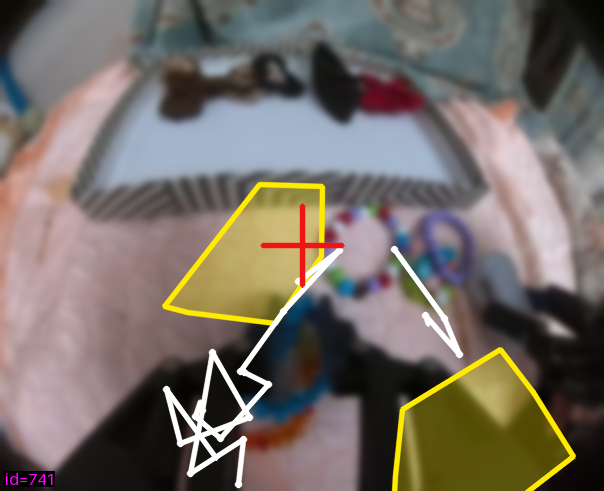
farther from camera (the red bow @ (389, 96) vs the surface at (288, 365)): the red bow @ (389, 96)
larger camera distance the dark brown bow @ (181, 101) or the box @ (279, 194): the dark brown bow
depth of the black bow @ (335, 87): 176 mm
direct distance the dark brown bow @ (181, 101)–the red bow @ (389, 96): 218 mm
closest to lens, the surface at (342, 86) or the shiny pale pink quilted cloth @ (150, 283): the shiny pale pink quilted cloth @ (150, 283)
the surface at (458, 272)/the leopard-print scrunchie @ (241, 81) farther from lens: the leopard-print scrunchie @ (241, 81)
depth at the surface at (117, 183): 140 mm
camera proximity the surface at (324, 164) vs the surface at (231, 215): the surface at (231, 215)
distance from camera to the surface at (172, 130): 168 mm
